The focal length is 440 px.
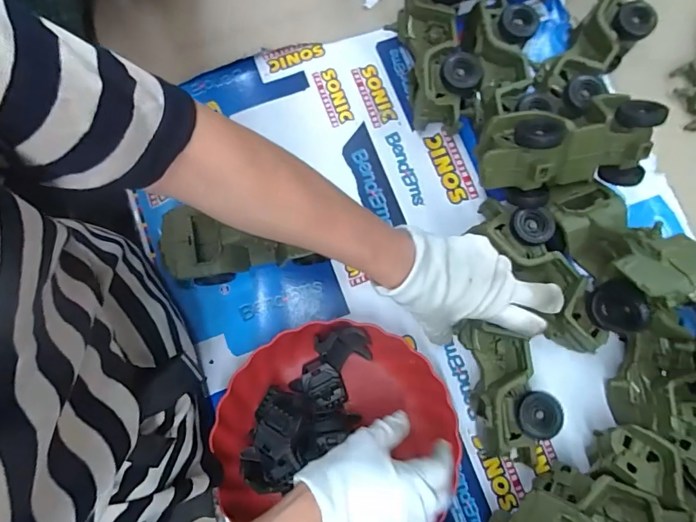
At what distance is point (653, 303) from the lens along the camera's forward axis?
39.5 cm

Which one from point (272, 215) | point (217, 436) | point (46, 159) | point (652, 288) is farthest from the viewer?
point (217, 436)

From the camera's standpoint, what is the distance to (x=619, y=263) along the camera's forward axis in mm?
403

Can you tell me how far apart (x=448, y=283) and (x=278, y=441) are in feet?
0.74

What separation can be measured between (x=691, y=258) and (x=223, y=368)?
18.91 inches

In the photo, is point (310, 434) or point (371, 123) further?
point (371, 123)

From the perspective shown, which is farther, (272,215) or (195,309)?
(195,309)

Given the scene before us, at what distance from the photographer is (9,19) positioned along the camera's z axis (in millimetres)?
204

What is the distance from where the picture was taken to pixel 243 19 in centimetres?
60.7

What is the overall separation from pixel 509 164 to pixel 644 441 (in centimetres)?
30.4

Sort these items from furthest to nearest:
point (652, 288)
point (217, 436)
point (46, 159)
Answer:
1. point (217, 436)
2. point (652, 288)
3. point (46, 159)

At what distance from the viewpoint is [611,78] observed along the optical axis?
22.46 inches

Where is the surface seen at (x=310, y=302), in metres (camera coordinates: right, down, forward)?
(-0.045, 0.049, 0.522)

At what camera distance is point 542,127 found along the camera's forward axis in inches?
16.63

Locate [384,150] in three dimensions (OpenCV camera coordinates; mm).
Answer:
(46, -139, 556)

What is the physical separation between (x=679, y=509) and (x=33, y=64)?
1.870ft

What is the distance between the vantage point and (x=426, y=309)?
1.317 feet

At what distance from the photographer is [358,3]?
0.59m

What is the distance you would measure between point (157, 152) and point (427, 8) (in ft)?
1.25

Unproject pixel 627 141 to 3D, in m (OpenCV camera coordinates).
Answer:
(0.284, -0.122, 0.449)

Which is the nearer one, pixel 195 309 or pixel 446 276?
pixel 446 276

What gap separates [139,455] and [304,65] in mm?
479

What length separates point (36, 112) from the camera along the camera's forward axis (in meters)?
0.21
